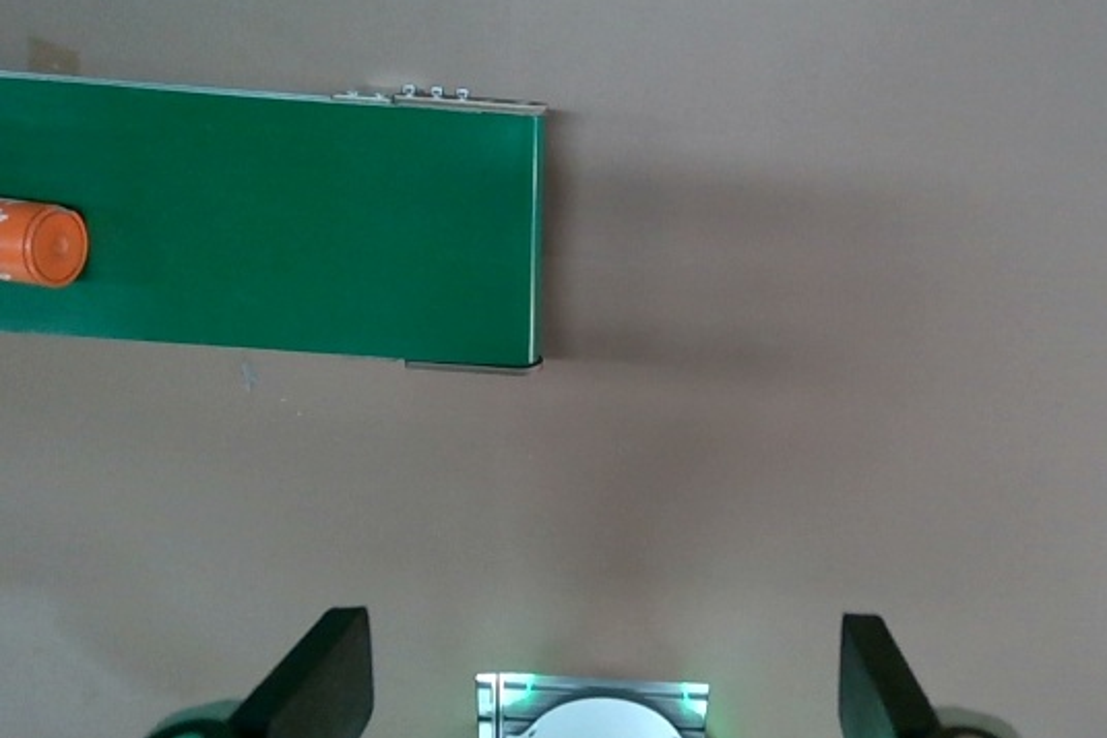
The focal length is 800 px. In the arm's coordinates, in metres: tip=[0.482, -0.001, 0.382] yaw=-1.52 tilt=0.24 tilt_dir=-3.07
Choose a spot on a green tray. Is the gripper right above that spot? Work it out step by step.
Green tray: pixel (360, 226)
Going straight down, the gripper lands at: (640, 229)
Offset right in the image ~ -0.157 m
Offset up in the image ~ 0.018 m
Image right, in the arm's axes = (cos(yaw), sin(yaw)) = (cos(-1.52), sin(-1.52)) = (0.051, -0.999)
Image up, in the arm's axes = (-sin(yaw), cos(yaw)) = (0.999, 0.051)
Move = offset right * image right + offset up * image up = -0.157 * (0.051, -0.999) + 0.018 * (0.999, 0.051) = (0.010, 0.158) m
New position = tip + move = (0.482, -0.001) + (0.010, 0.158) = (0.492, 0.157) m
Length of the move = sqrt(0.010**2 + 0.158**2) = 0.158 m
Lined up (within 0.02 m)? 0.158 >= 0.02, so no
